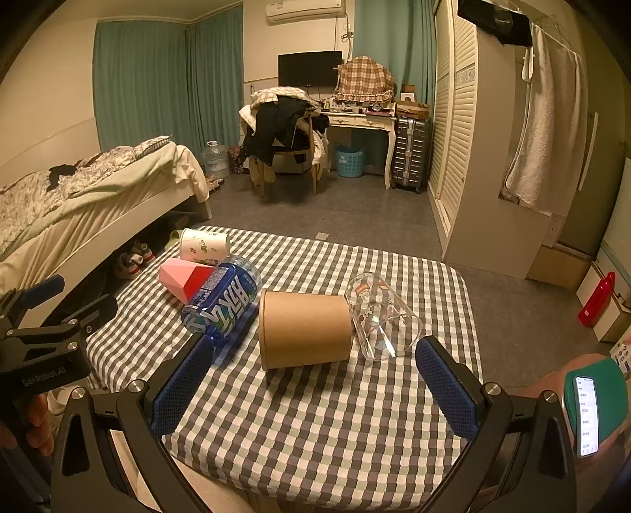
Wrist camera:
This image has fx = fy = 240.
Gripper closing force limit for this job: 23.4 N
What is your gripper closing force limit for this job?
The gripper closing force limit is 23.4 N.

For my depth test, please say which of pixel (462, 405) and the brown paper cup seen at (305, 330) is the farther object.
The brown paper cup seen at (305, 330) is the more distant one.

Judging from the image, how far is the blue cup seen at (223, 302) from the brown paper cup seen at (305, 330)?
Roughly 11 centimeters.

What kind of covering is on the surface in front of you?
It is covered with a black and white checkered cloth.

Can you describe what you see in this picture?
Several cups lie on a checkered cloth between gripper jaws, in a bedroom with a bed, green curtains, a cluttered desk and a suitcase.

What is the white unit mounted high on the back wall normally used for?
It is an air conditioner, used to cool or heat the room.

